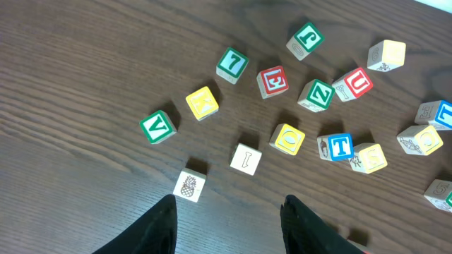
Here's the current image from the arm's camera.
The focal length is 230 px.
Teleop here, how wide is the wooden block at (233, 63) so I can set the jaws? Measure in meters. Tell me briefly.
Edge to edge, the wooden block at (233, 63) spans 0.030 meters.
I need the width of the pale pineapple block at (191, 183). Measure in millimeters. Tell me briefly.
The breadth of the pale pineapple block at (191, 183) is about 29 millimeters.
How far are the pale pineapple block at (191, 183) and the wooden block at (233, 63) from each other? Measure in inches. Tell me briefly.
The pale pineapple block at (191, 183) and the wooden block at (233, 63) are 5.9 inches apart.
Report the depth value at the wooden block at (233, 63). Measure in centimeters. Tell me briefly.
The distance between the lens and the wooden block at (233, 63) is 27.7 centimeters.
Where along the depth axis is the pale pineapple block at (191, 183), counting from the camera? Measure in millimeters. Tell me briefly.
The pale pineapple block at (191, 183) lies at roughly 267 millimeters from the camera.
